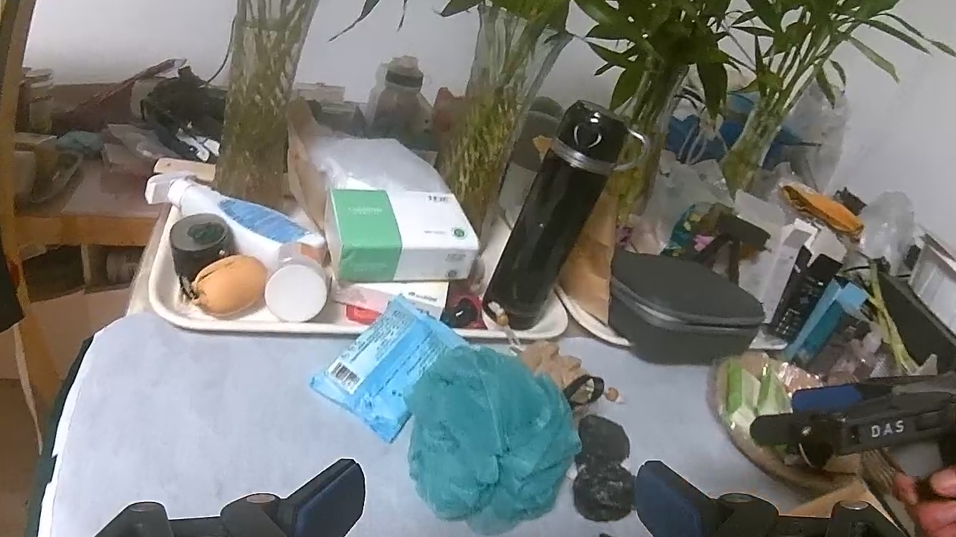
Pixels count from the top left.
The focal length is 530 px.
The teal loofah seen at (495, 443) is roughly 116 millimetres across.
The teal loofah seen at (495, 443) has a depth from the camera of 333 millimetres.
